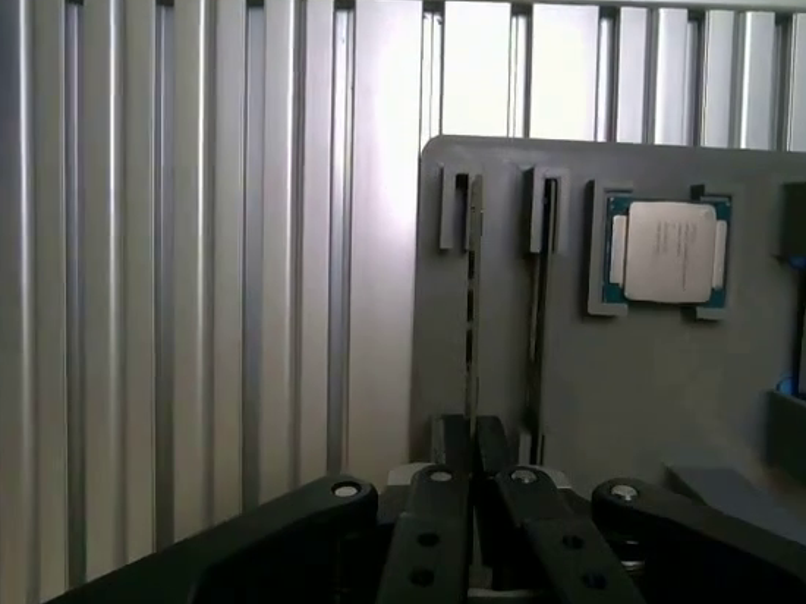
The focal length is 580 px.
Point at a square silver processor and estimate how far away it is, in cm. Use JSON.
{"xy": [671, 267], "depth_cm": 24.1}
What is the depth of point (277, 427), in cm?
26.2
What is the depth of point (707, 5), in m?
0.26
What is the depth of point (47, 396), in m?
0.26
